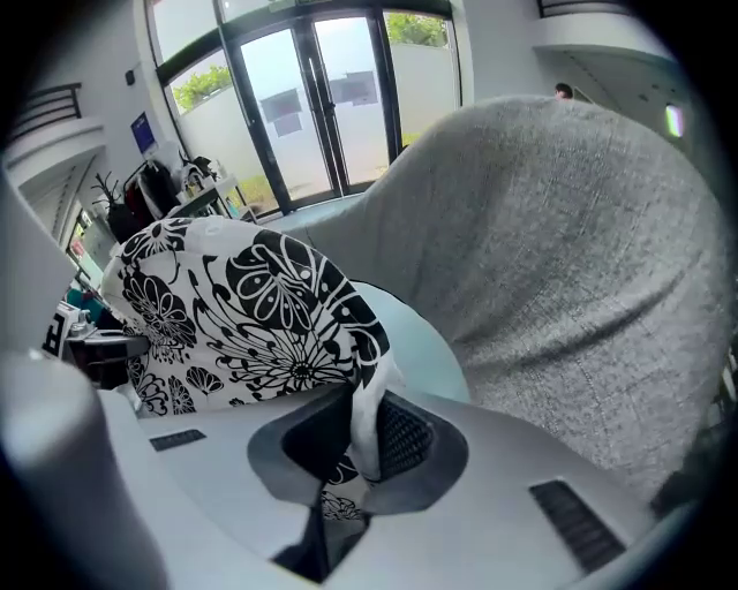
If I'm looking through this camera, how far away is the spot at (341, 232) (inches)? About 9 inches.
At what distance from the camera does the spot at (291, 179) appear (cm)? Roughly 186 centimetres.
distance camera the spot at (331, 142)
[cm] It's 162 centimetres away.
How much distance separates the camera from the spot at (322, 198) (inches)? Around 83 inches.
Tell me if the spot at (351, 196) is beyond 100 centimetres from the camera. Yes
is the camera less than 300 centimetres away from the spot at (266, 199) Yes
